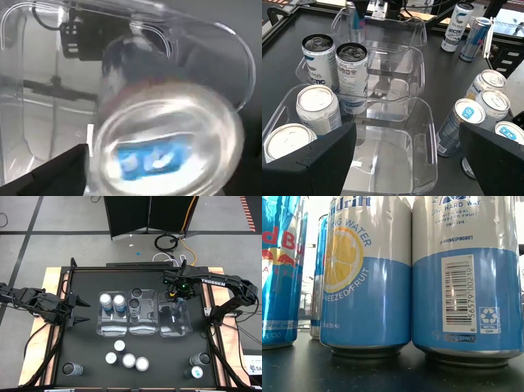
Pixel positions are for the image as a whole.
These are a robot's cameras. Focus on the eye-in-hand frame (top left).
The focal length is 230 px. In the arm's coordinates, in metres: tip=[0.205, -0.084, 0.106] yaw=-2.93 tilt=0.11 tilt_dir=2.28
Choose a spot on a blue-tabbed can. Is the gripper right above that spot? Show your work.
Blue-tabbed can: pixel (162, 155)
Where the gripper would land: (152, 150)
Error right in the image ≈ 0.001 m
Error up in the image ≈ 0.009 m (as if seen from straight overhead; perspective puts the point's pixel below the landing spot)
Image right, in the arm's axes = (cos(yaw), sin(yaw)) = (cos(-2.93), sin(-2.93)) = (-0.978, -0.210)
Image up, in the arm's axes = (-sin(yaw), cos(yaw)) = (0.210, -0.978)
Move = error right × image right + error up × image up = 0.001 × (-0.978, -0.210) + 0.009 × (0.210, -0.978) = (0.001, -0.009) m
New position = tip + move = (0.205, -0.084) + (0.001, -0.009) = (0.206, -0.093) m
Distance to move = √(0.001² + (-0.009)²) = 0.009 m
Lined up (within 0.02 m)? 0.009 < 0.02, so yes
